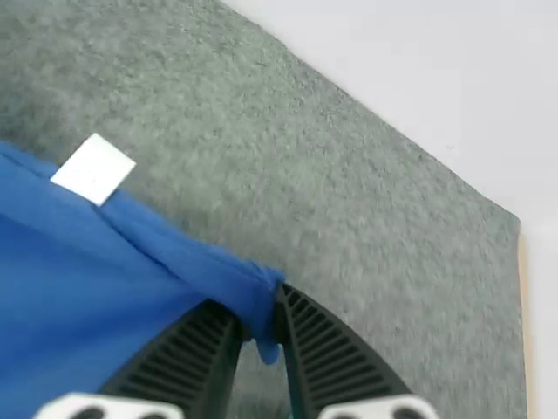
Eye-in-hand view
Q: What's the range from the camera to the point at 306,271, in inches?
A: About 11.9 in.
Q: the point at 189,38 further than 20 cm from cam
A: yes
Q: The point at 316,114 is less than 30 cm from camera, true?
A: no
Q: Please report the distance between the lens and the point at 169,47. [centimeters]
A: Roughly 29.4 cm.
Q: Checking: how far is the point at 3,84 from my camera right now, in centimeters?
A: Roughly 22.3 cm.
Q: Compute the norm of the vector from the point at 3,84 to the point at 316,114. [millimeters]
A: I get 236 mm.
